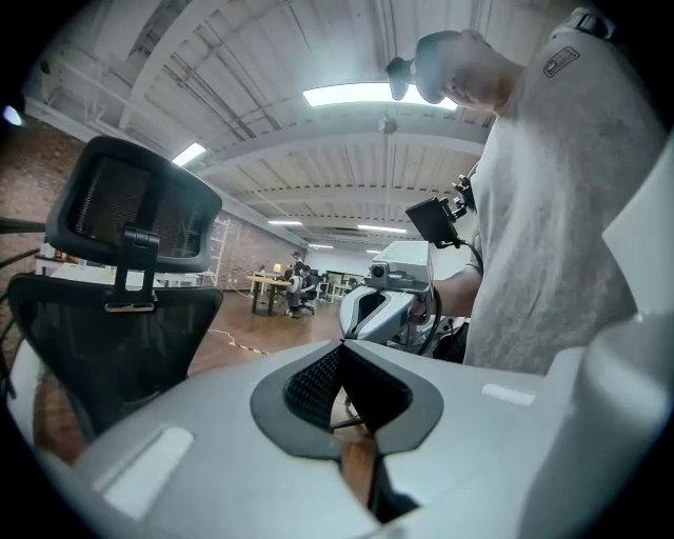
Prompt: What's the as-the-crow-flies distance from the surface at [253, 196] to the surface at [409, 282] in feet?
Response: 16.2

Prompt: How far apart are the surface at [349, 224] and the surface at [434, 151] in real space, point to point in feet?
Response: 10.9

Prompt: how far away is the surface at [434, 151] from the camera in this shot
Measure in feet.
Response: 5.9

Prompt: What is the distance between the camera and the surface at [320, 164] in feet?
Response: 8.6

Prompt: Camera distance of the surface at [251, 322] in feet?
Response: 8.6

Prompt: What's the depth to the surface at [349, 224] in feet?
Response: 16.1

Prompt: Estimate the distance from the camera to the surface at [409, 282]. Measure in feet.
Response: 0.7

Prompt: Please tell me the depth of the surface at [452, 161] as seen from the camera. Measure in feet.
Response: 6.1

